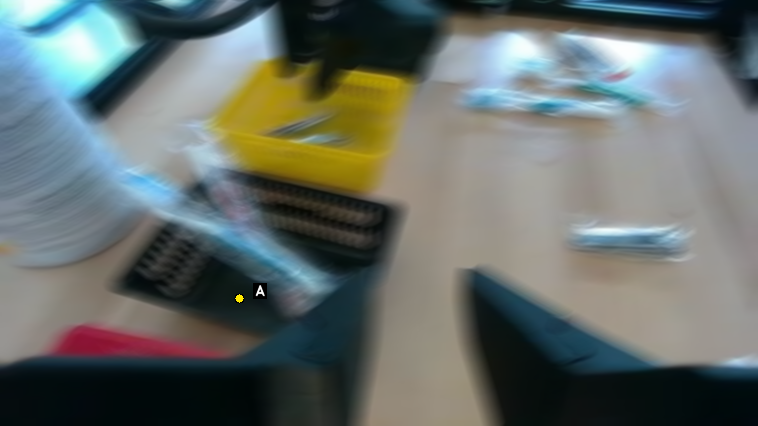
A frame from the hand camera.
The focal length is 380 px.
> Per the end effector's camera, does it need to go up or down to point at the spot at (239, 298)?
Down
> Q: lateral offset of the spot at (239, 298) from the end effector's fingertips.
Left 11.7 centimetres
